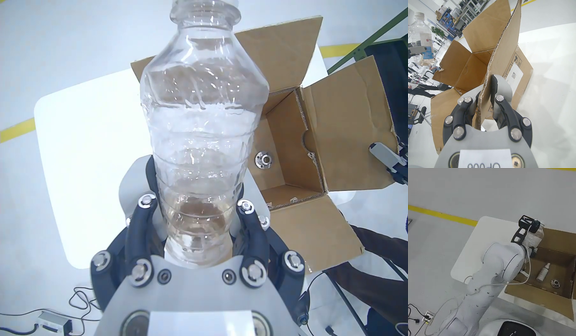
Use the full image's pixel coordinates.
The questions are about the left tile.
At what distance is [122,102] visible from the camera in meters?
0.477

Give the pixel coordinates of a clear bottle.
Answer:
(204, 127)

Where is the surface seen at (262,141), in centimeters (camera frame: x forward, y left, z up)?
(47.2, -19.9, 8.7)

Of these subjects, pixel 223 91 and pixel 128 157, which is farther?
pixel 128 157

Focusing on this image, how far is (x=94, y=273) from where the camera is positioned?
0.200 ft

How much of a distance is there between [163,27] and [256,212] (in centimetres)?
149.9

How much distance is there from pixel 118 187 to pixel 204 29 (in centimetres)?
49.7

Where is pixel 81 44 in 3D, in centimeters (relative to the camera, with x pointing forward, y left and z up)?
(106.8, 89.4, 96.1)

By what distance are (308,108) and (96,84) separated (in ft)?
1.997

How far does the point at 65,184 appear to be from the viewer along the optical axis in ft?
1.564

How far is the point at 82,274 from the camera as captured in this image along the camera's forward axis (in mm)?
1079

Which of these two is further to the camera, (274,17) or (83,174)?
(274,17)

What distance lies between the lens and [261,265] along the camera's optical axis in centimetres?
5.8

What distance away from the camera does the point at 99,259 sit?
0.066 metres

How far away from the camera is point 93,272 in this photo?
0.202ft

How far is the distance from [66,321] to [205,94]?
1.898m

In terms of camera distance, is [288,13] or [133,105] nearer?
[133,105]

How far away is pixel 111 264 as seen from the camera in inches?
2.50
